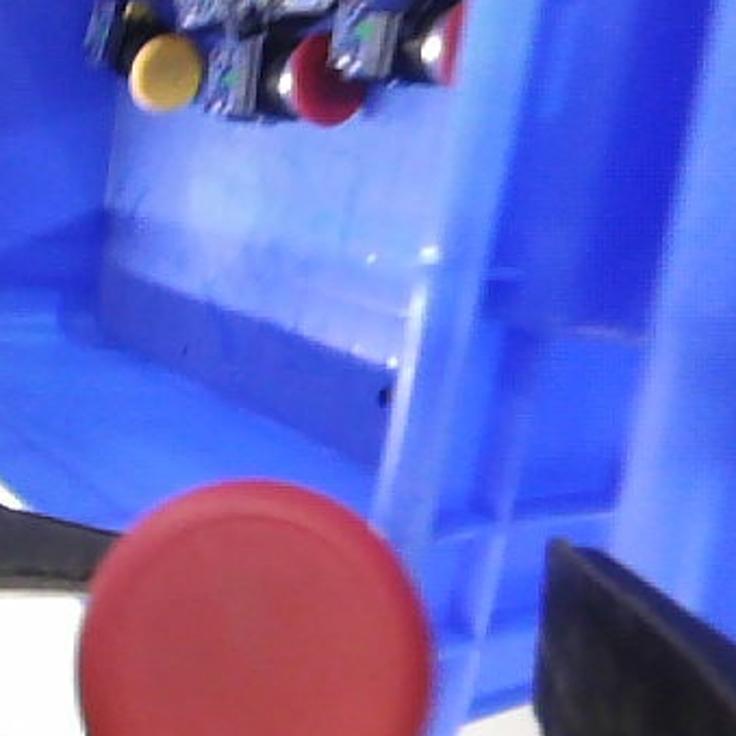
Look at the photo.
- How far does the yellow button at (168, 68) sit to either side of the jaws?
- Left 1.6 cm
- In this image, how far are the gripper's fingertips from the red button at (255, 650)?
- 0.4 cm
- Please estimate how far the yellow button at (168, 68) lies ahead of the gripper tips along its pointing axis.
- 42.0 cm
